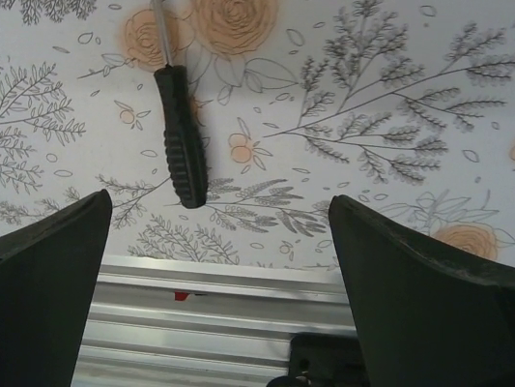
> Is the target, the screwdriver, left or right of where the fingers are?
My answer: left.
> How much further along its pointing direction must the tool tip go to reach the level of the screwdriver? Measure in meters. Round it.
Around 0.04 m to go.
